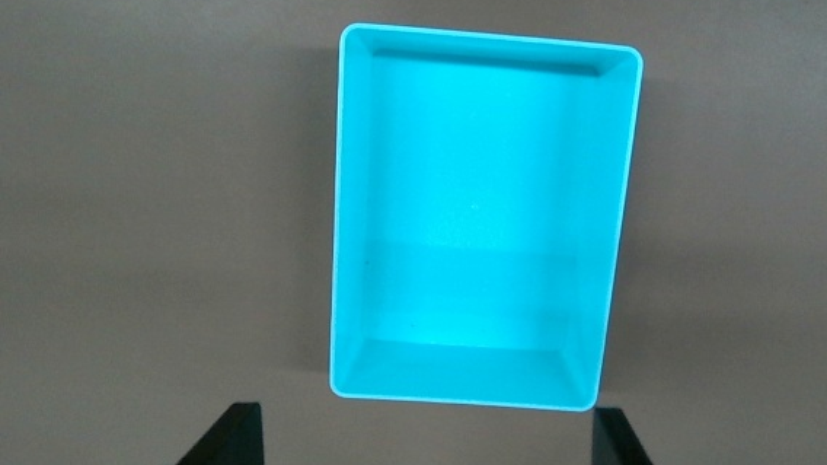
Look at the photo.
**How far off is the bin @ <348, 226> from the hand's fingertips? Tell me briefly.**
It measures 0.356 m.

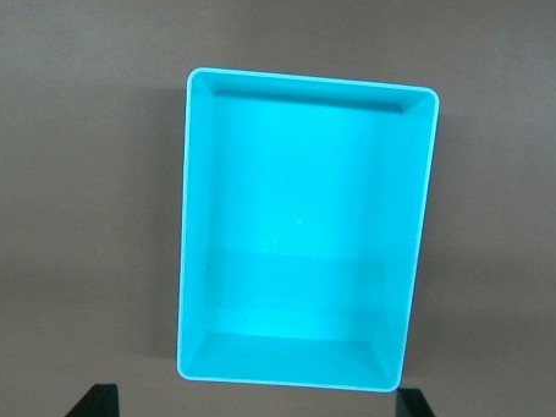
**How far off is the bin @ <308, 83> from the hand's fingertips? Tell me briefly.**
It measures 0.327 m.

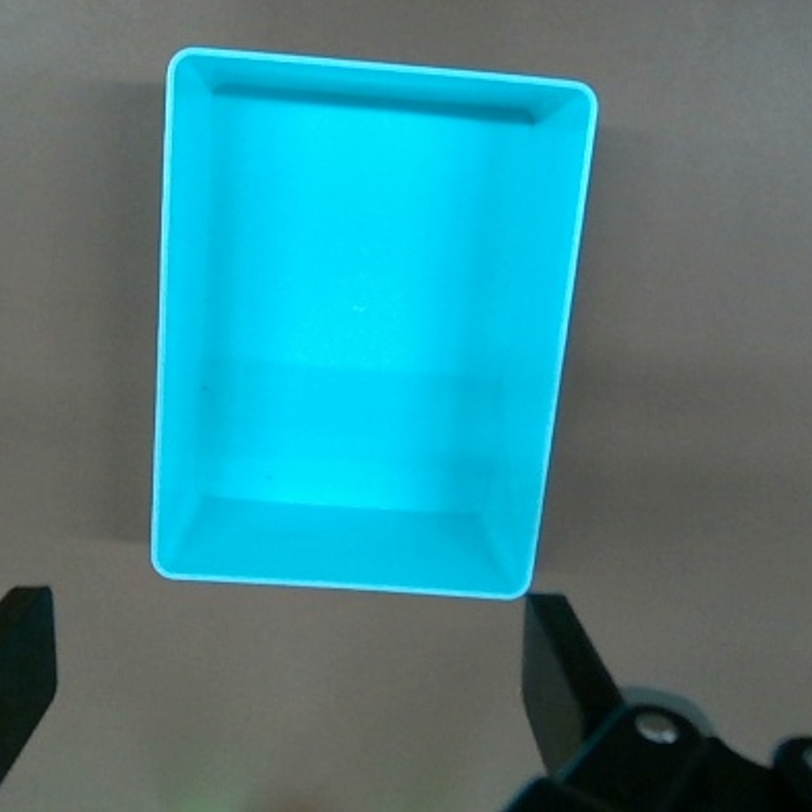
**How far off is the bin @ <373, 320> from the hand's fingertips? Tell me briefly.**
It measures 0.412 m.

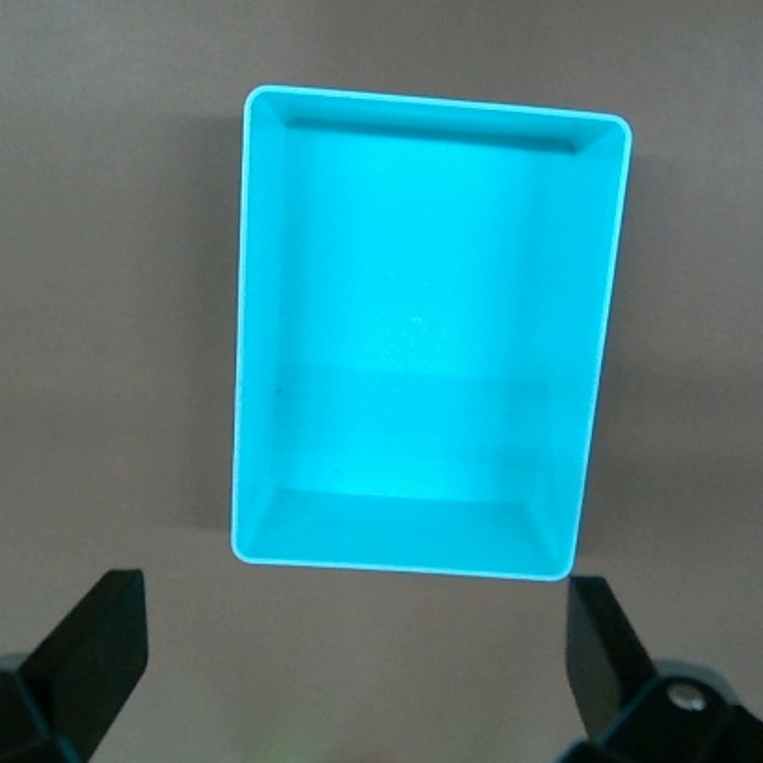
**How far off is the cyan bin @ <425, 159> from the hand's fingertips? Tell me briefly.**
It measures 0.425 m.

